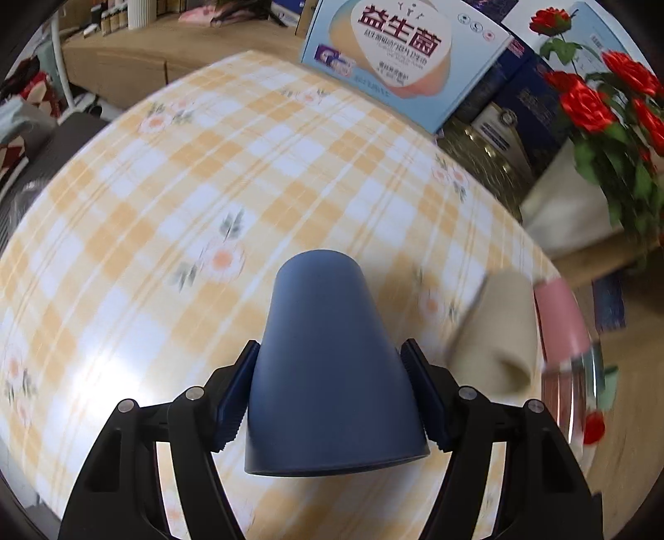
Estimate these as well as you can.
the surface at (273,210) further from lens than the surface at (226,481) Answer: Yes
Figure out the depth difference between the surface at (534,281) and the closer surface at (164,290)
(Unit: m) Answer: 0.138 m
What depth does the camera see the surface at (370,139) at? (Unit: m) Answer: 0.253 m
Can you tell me whether the surface at (421,234) or the surface at (262,477) is closer to the camera? Answer: The surface at (262,477)
